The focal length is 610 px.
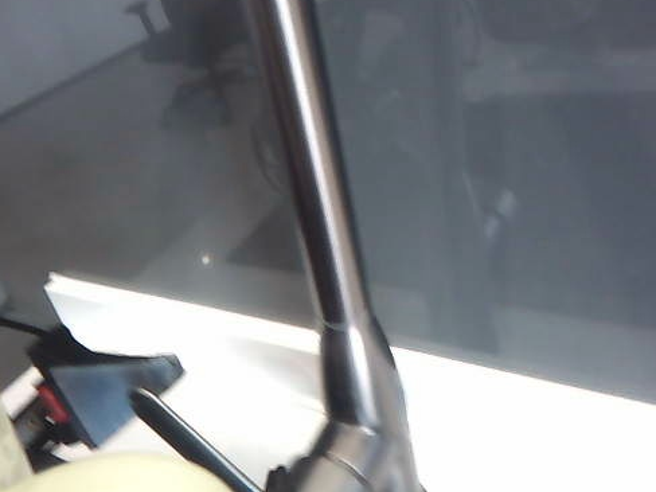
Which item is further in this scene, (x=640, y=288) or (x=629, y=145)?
(x=640, y=288)

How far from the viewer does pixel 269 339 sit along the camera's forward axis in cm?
40.4

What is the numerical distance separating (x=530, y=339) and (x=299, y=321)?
14.8 cm

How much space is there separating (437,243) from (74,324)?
0.349m

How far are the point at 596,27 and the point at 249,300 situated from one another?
268 mm

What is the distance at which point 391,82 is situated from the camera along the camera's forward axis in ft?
0.928

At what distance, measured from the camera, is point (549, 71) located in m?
0.250

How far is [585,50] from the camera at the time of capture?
0.239m

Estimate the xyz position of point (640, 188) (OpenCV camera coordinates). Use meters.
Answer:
(0.128, -0.023, 0.260)

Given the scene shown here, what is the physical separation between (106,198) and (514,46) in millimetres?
297

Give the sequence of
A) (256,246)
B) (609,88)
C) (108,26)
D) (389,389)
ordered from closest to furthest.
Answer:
(609,88) → (389,389) → (108,26) → (256,246)

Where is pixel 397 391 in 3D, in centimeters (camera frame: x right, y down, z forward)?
(3.2, 6.8, 28.7)

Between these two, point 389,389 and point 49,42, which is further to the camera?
point 49,42

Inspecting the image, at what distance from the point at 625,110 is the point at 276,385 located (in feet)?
0.914

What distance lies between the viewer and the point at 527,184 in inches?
11.06

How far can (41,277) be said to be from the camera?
0.543 meters

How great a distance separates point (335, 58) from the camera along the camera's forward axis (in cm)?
28.9

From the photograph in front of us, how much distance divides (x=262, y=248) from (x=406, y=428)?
0.478 ft

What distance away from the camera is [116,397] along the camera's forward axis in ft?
0.902

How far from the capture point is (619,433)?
31.0cm

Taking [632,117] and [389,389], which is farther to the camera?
[389,389]

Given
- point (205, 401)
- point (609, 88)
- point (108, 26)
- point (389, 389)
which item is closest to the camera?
point (609, 88)

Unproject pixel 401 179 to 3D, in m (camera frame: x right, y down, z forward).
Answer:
(0.037, -0.033, 0.310)
